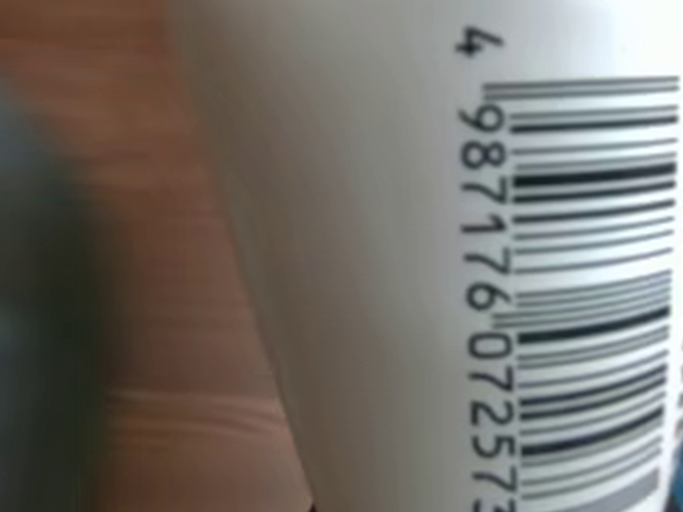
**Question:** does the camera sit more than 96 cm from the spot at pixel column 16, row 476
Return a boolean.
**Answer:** false

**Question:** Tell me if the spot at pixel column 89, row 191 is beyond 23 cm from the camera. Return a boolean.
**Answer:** true

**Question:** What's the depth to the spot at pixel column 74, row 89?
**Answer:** approximately 49.0 cm

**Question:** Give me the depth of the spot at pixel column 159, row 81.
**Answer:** approximately 49.4 cm

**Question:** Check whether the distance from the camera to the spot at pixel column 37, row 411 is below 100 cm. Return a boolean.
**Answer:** true

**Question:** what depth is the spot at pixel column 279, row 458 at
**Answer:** approximately 47.0 cm

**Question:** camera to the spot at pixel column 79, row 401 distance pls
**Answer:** approximately 46.7 cm

